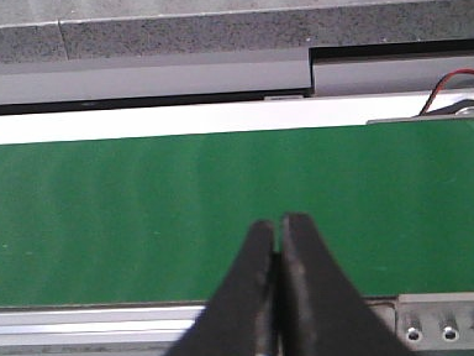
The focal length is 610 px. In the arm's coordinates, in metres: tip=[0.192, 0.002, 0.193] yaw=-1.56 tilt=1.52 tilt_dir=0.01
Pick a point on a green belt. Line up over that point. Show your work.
Green belt: pixel (194, 211)
Where the gripper would land: below the picture
Error right in the picture ≈ -0.059 m
Error up in the picture ≈ 0.183 m
Picture right, in the arm's axes = (cos(yaw), sin(yaw)) = (cos(-1.56), sin(-1.56)) = (0.011, -1.000)
Picture up, in the arm's axes = (-sin(yaw), cos(yaw)) = (1.000, 0.011)
Move = error right × picture right + error up × picture up = -0.059 × (0.011, -1.000) + 0.183 × (1.000, 0.011) = (0.182, 0.061) m
New position = tip + move = (0.192, 0.002) + (0.182, 0.061) = (0.374, 0.063) m
Distance to move = √(0.182² + 0.061²) = 0.192 m
Lined up before the move (within 0.02 m)? 0.192 ≥ 0.02, so no
